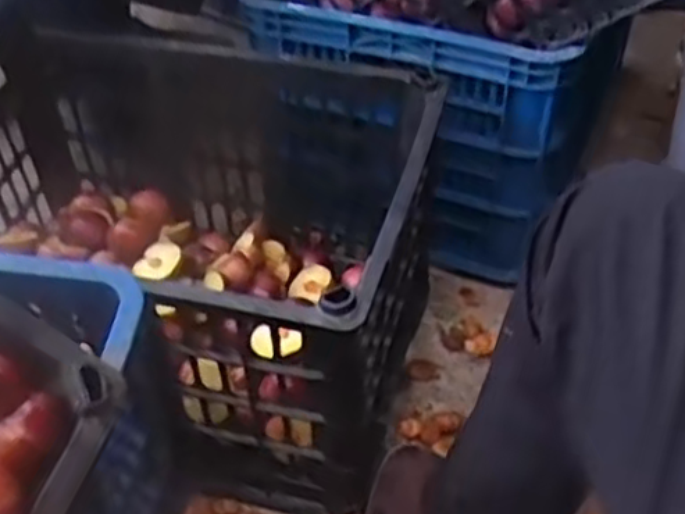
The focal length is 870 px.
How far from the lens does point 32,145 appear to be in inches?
39.44

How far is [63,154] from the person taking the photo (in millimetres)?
1012

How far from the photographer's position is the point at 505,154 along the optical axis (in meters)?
0.902

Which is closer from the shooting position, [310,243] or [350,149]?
[350,149]

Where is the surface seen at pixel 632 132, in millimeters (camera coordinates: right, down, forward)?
(440, -189, 1323)

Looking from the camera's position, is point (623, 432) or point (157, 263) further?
point (157, 263)

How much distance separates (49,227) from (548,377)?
2.225ft

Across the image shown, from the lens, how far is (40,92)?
962mm

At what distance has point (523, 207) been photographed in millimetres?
946

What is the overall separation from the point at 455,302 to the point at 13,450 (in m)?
0.652

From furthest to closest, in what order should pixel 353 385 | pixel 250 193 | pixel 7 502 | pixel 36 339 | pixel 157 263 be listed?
pixel 250 193 > pixel 157 263 > pixel 353 385 > pixel 36 339 > pixel 7 502

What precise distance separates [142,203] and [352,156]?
265mm

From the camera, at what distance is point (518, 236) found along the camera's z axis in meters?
0.979

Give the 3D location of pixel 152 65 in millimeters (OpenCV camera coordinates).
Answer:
(-196, -196, 889)

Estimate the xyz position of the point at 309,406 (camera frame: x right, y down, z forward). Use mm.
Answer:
(-27, 123, 715)

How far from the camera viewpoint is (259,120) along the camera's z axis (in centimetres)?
91.0

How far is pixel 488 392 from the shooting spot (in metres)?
0.588

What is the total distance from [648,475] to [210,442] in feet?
1.346

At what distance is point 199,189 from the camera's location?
1011 millimetres

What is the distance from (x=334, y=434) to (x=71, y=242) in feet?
1.263

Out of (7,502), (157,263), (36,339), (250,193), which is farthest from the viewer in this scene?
(250,193)

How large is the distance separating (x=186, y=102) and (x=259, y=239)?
0.168 m

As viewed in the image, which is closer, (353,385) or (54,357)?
(54,357)
